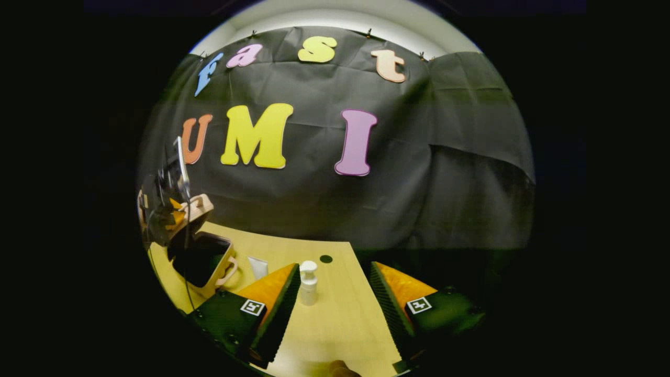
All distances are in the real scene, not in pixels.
Prompt: Length of the straight line joining the spot at [346, 166] and the spot at [458, 125]?
Response: That's roughly 62.9 centimeters.

Prompt: Length of the straight line joining the spot at [298, 91] and the spot at [254, 114]?
Response: That's roughly 22.3 centimeters.

Prompt: Length of the straight line joining the spot at [395, 90] and the spot at [389, 241]?
Response: That's roughly 91.9 centimeters.

Prompt: How far away from the viewer does the spot at [326, 100] sit?
Response: It's roughly 62.3 centimeters from the lens.

Prompt: How far into the scene is the spot at [298, 91], counting from the camera?
Response: 59.5 centimeters from the camera.

Prompt: For this photo, is the spot at [389, 241] or the spot at [458, 125] closer to the camera?
Response: The spot at [458, 125].

Prompt: How far into the scene is the spot at [346, 166], counting from the camera?
Response: Somewhere near 71.6 centimeters.

